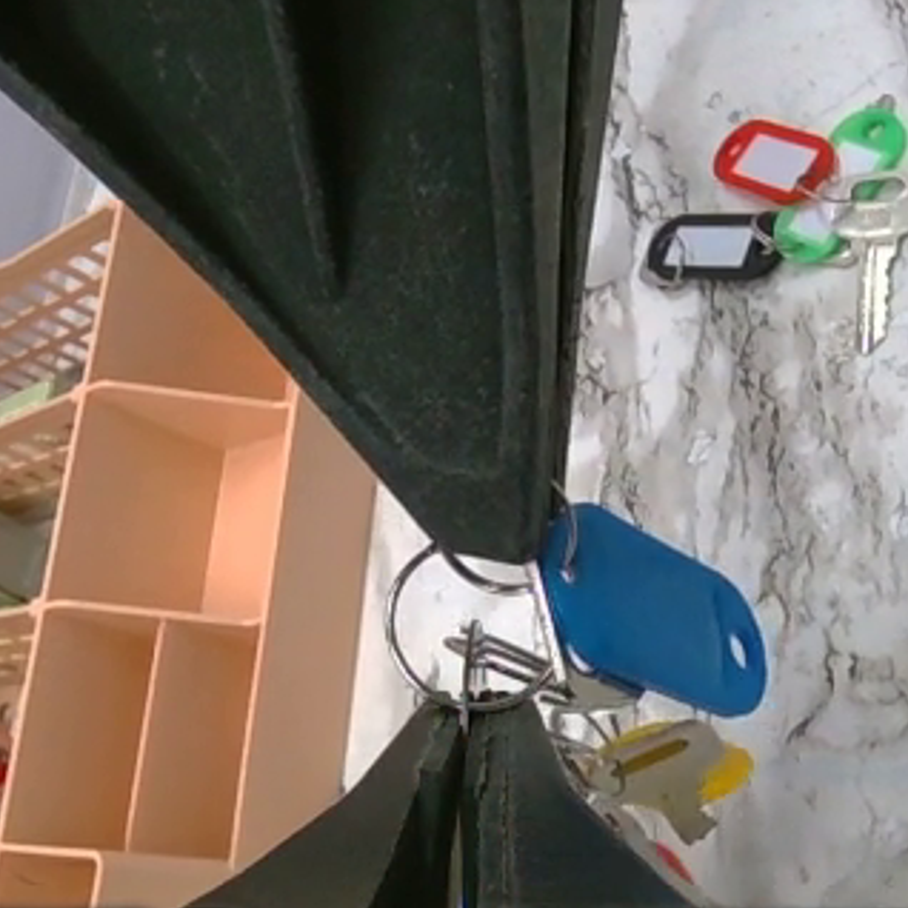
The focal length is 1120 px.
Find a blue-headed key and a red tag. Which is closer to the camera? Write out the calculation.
Blue-headed key: at (643, 609), depth ≈ 14.8 cm
Red tag: at (778, 164), depth ≈ 33.4 cm
Comparison: 14.8 < 33.4
Closer to the camera: blue-headed key
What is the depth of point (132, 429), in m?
0.41
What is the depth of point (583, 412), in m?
0.36
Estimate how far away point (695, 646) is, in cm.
15.5
